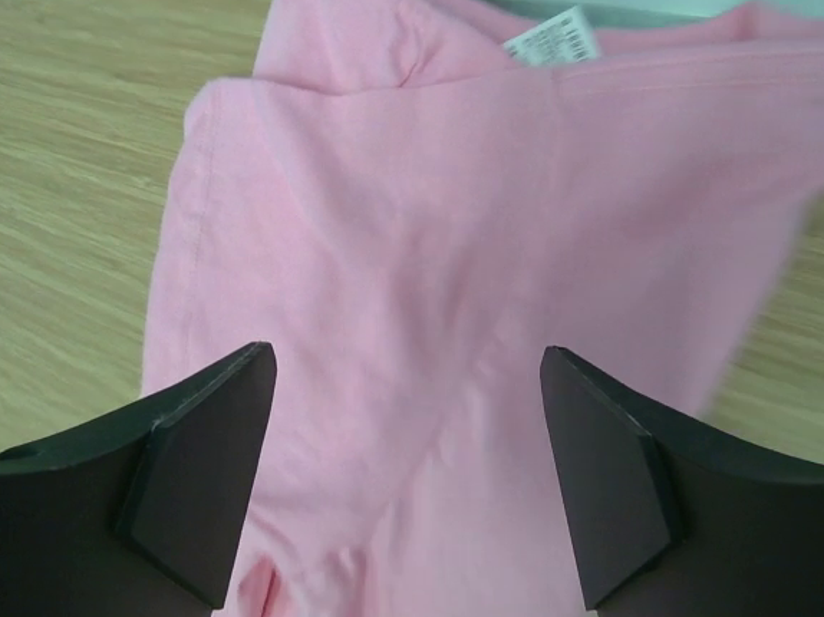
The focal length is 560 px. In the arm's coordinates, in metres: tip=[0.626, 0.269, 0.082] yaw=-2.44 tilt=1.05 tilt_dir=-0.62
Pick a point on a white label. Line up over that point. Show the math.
White label: pixel (563, 39)
Going straight down, the gripper lands at: (477, 359)
Error right in the picture ≈ 0.036 m
Error up in the picture ≈ 0.117 m
Picture right, in the arm's axes = (cos(yaw), sin(yaw)) = (cos(-2.44), sin(-2.44)) = (-0.764, -0.645)
Picture up, in the arm's axes = (-sin(yaw), cos(yaw)) = (0.645, -0.764)
Move = error right × picture right + error up × picture up = 0.036 × (-0.764, -0.645) + 0.117 × (0.645, -0.764) = (0.048, -0.113) m
Goal = tip + move = (0.626, 0.269) + (0.048, -0.113) = (0.674, 0.156) m
Distance to move = √(0.048² + (-0.113)²) = 0.123 m
Lined up to begin with (within 0.02 m)? 0.123 ≥ 0.02, so no
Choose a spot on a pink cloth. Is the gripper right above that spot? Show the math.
Pink cloth: pixel (406, 208)
Going straight down, the gripper lands at: (477, 359)
Error right in the picture ≈ -0.028 m
Error up in the picture ≈ 0.060 m
Picture right, in the arm's axes = (cos(yaw), sin(yaw)) = (cos(-2.44), sin(-2.44)) = (-0.764, -0.645)
Picture up, in the arm's axes = (-sin(yaw), cos(yaw)) = (0.645, -0.764)
Move = error right × picture right + error up × picture up = -0.028 × (-0.764, -0.645) + 0.060 × (0.645, -0.764) = (0.060, -0.028) m
Goal = tip + move = (0.626, 0.269) + (0.060, -0.028) = (0.686, 0.241) m
Distance to move = √(0.060² + (-0.028)²) = 0.066 m
Lined up (within 0.02 m)? 0.066 ≥ 0.02, so no
